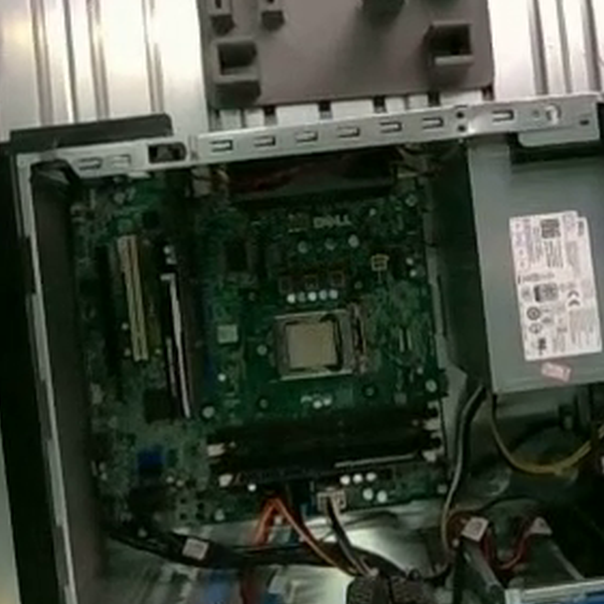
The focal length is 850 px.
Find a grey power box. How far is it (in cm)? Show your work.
Location: (536, 271)
Endpoints: (521, 153), (546, 388)
Apparent size = sqrt((546 - 521)^2 + (388 - 153)^2) = 236 px
Real size: about 12.8 cm
Depth = focal length * real size / apparent size = 850 * 12.8 / 236 = 46.1 cm
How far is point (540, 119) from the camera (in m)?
0.449
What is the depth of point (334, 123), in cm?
44.2
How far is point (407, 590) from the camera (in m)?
0.151
